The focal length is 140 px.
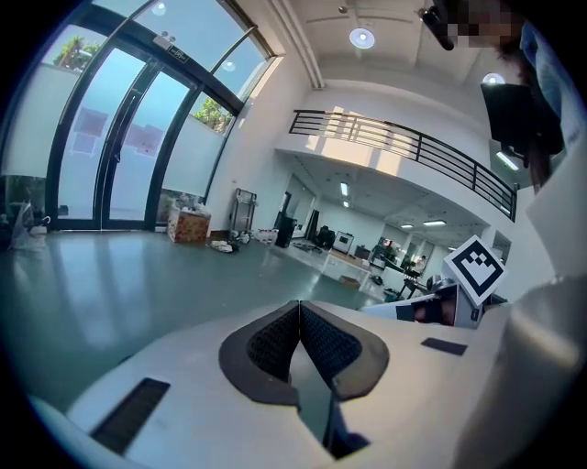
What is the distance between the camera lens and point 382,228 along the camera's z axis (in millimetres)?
6327

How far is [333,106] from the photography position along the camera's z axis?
2.85 metres

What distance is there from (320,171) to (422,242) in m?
6.31

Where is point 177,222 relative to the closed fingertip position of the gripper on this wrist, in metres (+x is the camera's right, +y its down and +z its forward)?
(-1.794, -0.202, 1.576)

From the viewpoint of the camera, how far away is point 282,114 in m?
2.85

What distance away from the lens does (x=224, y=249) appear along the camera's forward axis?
84.88 inches

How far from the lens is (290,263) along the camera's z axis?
2.86 m

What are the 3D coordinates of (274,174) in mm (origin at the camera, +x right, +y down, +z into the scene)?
(-645, -1629, 3718)

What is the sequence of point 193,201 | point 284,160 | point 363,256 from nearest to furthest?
point 193,201 < point 284,160 < point 363,256

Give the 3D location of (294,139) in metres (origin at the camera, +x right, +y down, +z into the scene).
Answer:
(-0.067, -2.257, 3.015)

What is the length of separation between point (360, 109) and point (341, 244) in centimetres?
348.5

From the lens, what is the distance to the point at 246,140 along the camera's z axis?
7.967 feet

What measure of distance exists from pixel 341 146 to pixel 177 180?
3.23 meters

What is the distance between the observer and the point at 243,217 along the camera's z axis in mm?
3062

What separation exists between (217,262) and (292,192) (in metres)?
4.35

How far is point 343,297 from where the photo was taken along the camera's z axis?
2108mm

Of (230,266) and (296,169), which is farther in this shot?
(296,169)

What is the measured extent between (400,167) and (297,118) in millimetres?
2853

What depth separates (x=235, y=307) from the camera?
1149 millimetres

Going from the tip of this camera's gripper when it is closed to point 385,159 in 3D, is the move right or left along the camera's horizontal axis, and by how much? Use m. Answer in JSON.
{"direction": "right", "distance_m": 1.742}

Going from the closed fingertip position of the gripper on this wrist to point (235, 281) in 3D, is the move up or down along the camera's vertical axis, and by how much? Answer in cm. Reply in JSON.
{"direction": "down", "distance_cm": 54.7}

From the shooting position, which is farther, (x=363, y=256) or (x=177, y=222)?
(x=363, y=256)

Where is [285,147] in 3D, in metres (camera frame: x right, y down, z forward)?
(-0.294, -2.106, 3.106)

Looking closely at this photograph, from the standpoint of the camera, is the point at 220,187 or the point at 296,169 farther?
the point at 296,169

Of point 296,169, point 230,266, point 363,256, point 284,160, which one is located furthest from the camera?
point 363,256

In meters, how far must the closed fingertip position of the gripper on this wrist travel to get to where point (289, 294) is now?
1.77

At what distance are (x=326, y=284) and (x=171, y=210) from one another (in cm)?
292.4
